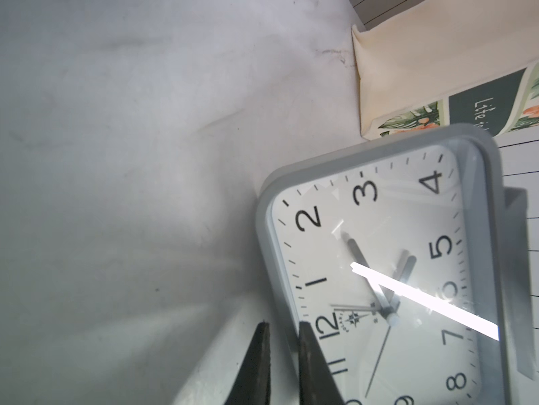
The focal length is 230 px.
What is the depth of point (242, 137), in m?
0.116
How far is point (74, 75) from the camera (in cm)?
6.4
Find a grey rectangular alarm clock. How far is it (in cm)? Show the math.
Location: (403, 204)
Endpoints: (269, 275), (528, 261)
Span in the image = √((528 − 269)² + (275 − 261)²) = 259 px
Actual span ≈ 11.4 cm
Depth = focal length × actual span ÷ span in the image = 230 × 11.4 ÷ 259 = 10.1 cm
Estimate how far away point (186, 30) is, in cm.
9.4
